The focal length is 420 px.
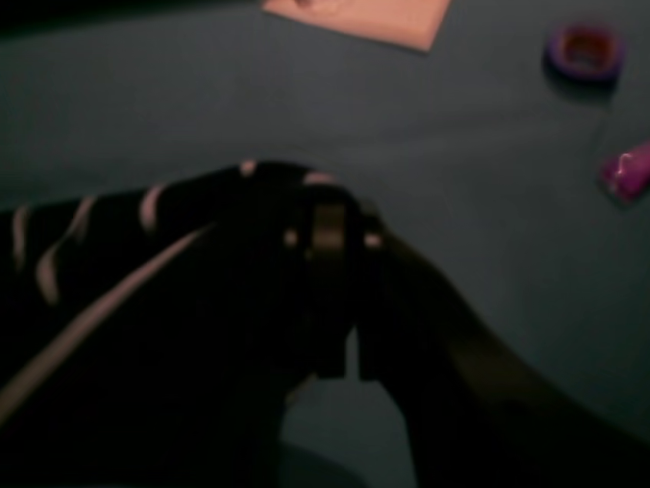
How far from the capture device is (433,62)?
0.966 feet

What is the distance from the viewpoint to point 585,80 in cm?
27.6

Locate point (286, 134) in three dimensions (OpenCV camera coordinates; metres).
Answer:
(-0.024, -0.071, 0.276)

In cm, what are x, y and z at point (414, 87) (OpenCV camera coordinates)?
(6.1, -10.7, 28.6)

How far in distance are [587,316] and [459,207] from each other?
9.1 centimetres

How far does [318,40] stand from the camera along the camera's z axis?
30.7 cm

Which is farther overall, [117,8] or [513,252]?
[117,8]

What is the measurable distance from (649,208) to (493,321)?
0.397ft

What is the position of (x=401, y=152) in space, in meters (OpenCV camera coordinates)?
(0.049, -0.058, 0.266)

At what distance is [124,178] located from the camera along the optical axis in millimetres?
268

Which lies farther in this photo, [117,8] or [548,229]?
[117,8]

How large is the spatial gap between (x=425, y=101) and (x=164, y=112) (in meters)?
0.174

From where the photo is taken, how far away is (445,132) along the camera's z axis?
0.270 metres

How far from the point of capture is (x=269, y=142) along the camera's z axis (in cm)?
27.4

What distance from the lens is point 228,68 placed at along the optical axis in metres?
0.301

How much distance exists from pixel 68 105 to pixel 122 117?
0.136ft

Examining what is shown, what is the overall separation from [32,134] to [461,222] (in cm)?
28.1

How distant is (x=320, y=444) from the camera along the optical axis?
203 millimetres

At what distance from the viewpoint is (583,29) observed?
285mm

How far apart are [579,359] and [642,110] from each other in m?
0.178
